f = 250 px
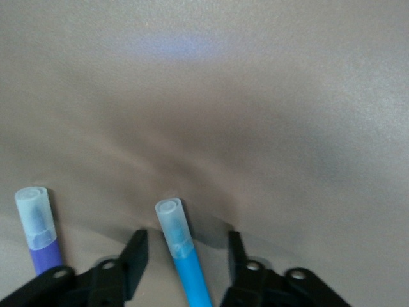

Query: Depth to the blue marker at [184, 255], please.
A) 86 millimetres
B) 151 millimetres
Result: B)
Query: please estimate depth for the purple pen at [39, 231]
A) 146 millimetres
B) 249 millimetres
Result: A)
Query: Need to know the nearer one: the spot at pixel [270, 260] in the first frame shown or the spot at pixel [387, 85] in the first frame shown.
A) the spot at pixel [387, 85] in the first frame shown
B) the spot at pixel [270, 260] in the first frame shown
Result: A)
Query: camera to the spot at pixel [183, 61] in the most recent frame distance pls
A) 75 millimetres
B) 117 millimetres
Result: B)
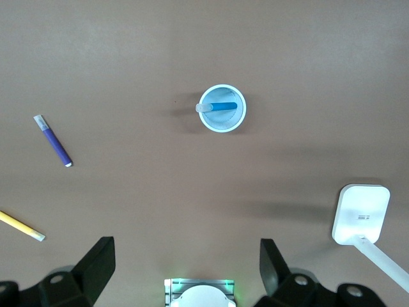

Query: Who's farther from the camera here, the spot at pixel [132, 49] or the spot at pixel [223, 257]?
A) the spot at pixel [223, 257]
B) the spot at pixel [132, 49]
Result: A)
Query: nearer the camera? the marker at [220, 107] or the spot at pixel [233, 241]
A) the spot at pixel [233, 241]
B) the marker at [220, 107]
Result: B)
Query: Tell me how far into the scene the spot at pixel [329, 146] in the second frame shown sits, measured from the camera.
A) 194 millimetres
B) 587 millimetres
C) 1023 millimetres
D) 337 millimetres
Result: B)
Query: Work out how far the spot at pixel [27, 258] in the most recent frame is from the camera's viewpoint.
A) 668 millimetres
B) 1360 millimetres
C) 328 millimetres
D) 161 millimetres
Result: A)
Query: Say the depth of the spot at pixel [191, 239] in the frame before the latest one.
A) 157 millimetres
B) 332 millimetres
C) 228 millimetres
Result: A)
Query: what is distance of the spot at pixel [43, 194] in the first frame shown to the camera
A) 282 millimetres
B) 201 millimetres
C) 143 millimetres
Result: C)
